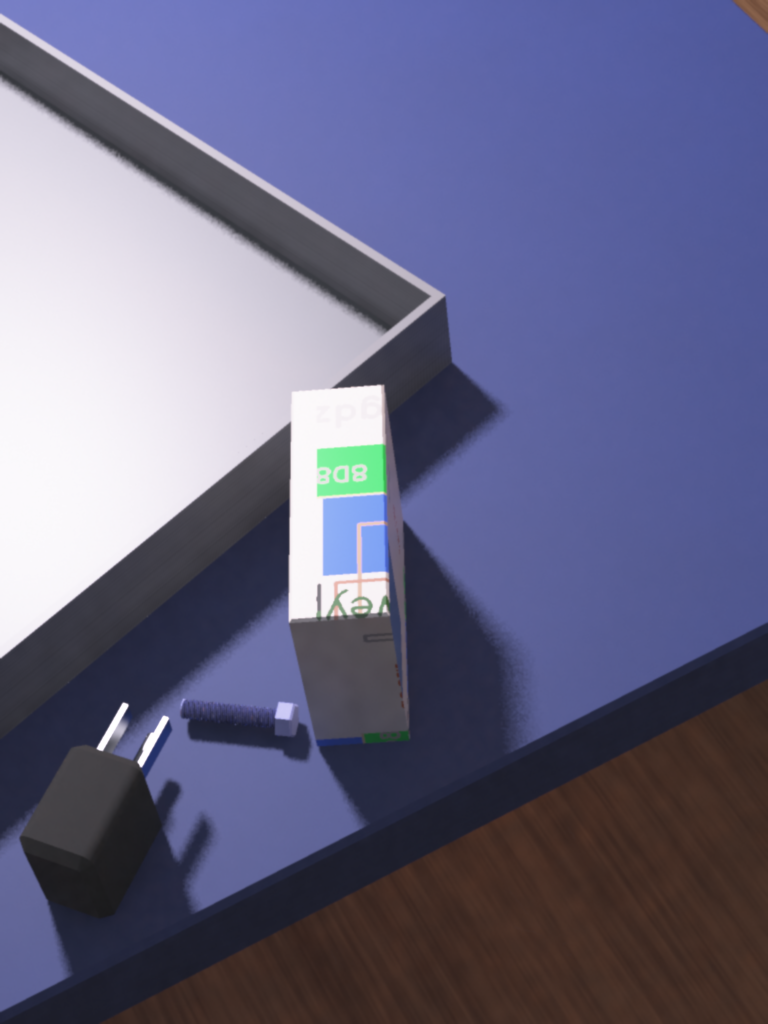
What's the z-distance of the plug at 95,822 from the camera? (Unit: metres) Approximately 0.534 m
What's the z-distance of the box at 348,567 from the camera? (Unit: metres) Approximately 0.541 m
What's the z-distance of the surface at 93,861 from the camera? (Unit: metres) Approximately 0.530 m
What's the z-distance of the surface at 726,516 from the camera? (Unit: metres) Approximately 0.618 m
What's the z-distance of the bolt at 244,715 from the camera? (Unit: metres) Approximately 0.582 m
What's the z-distance of the surface at 713,391 from the camera? (Unit: metres) Approximately 0.649 m
How far from the camera would you say the surface at 319,714 is? (Unit: metres) Approximately 0.567 m
whether the surface at 82,157 is farther from the viewer than the surface at 282,502 Yes
